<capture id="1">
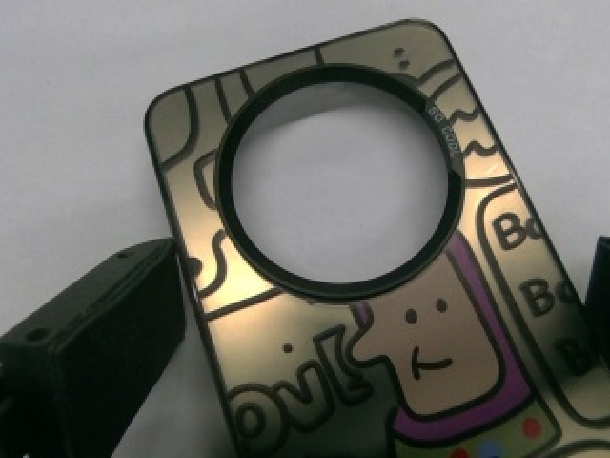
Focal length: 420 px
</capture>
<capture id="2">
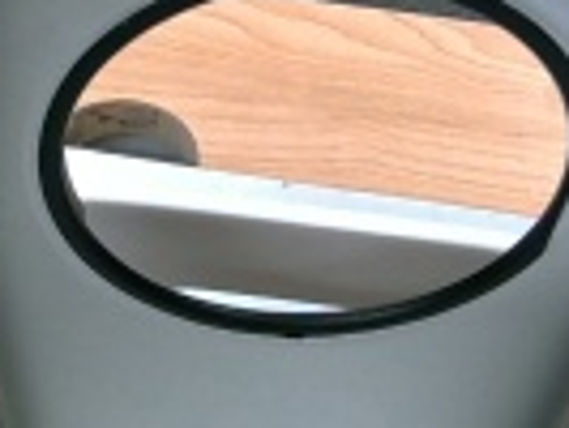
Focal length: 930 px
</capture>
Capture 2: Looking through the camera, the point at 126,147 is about 27.2 centimetres away.
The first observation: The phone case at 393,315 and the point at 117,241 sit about 6.9 centimetres from each other.
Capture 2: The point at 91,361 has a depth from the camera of 9.2 centimetres.
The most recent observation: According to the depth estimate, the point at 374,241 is 13.7 centimetres from the camera.
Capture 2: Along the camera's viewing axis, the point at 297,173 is 26.9 centimetres out.
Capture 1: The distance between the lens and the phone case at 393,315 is 8.7 centimetres.
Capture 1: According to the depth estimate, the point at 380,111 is 11.1 centimetres from the camera.
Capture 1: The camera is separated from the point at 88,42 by 12.1 centimetres.
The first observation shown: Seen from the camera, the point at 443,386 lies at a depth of 8.3 centimetres.
